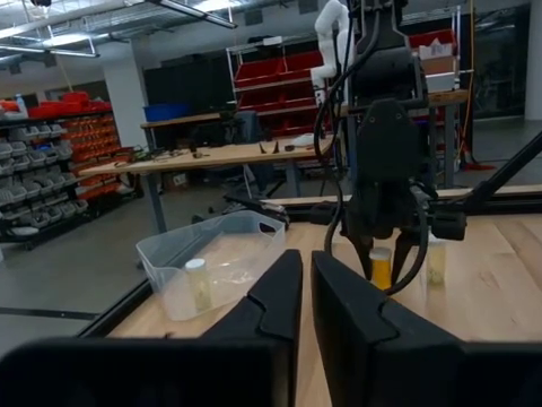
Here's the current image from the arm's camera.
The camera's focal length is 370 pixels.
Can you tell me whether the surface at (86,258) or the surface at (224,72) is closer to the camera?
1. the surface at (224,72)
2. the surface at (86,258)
2
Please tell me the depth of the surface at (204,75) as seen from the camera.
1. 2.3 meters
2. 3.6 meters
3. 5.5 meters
2
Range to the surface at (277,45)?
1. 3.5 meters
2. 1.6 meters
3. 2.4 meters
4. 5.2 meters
1
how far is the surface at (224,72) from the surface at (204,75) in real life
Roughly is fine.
0.2 meters.
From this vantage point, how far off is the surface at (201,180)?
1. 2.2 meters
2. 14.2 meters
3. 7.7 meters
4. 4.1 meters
4
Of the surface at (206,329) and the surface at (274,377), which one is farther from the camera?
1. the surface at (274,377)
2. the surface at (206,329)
2
